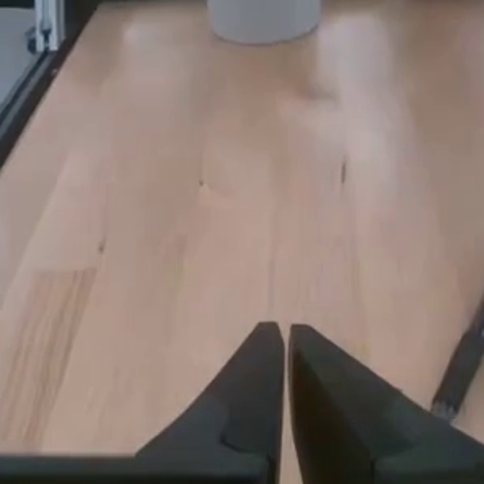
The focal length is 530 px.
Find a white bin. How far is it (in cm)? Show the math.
Location: (263, 5)
Opposite edges: (209, 8), (318, 8)
Size in pixels = 318 - 209 = 109 px
True size ≈ 9.4 cm
Depth = focal length × true size / size in pixels = 530 × 9.4 / 109 = 45.7 cm
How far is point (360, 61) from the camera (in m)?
0.419
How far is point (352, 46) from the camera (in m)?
0.436
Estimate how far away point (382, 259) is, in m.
0.278
